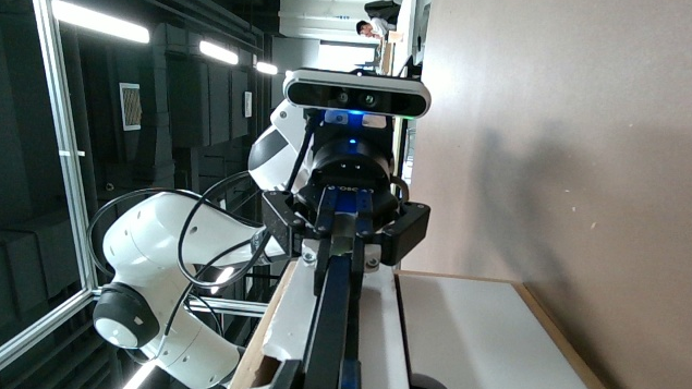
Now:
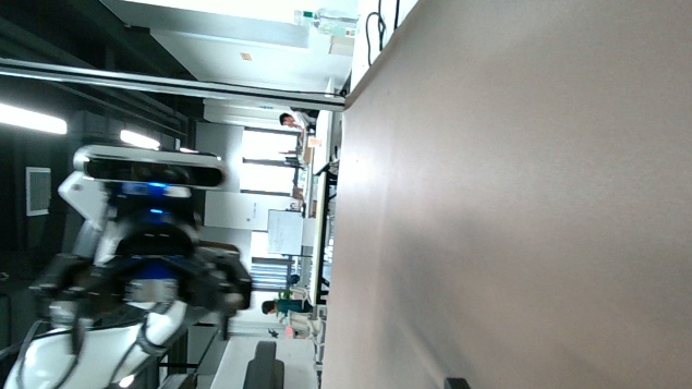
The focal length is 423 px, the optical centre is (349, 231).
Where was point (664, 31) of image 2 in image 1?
out of view
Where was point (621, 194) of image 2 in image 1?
out of view
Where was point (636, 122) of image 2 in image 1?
out of view
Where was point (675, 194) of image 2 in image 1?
out of view
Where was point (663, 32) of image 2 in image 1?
out of view
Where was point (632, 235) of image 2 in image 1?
out of view
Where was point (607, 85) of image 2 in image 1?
out of view
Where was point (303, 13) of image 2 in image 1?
out of view
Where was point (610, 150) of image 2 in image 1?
out of view
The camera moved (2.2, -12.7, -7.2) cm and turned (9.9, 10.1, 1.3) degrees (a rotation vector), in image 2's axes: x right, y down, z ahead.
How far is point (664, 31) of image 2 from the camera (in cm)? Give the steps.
Match in image 1: out of view, so can't triangulate
Depth: about 17.2 cm
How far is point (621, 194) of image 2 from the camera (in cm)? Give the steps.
Match in image 1: out of view, so can't triangulate
Depth: about 18.7 cm
